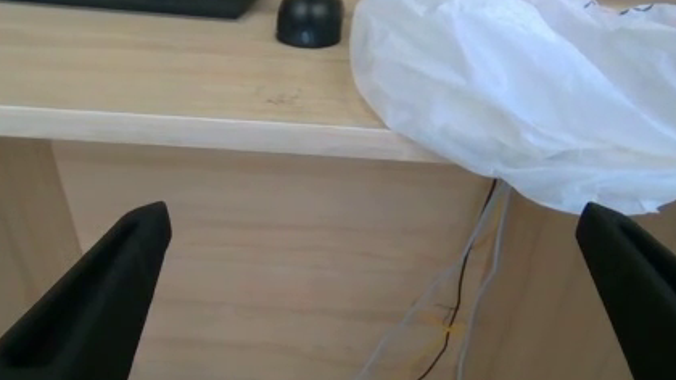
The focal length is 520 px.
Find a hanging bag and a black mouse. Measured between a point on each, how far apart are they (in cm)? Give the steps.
Hanging bag: at (581, 71), depth ≈ 22.1 cm
Black mouse: at (306, 13), depth ≈ 39.3 cm
Offset in the image plane ≈ 16.3 cm
Depth offset = 39.3 - 22.1 = 17.2 cm
Distance = √(offset in the image plane² + depth offset²) = √(16.3² + 17.2²) = 23.7 cm
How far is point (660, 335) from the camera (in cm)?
9.5
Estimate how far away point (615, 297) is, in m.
0.112
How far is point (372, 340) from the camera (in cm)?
102.8
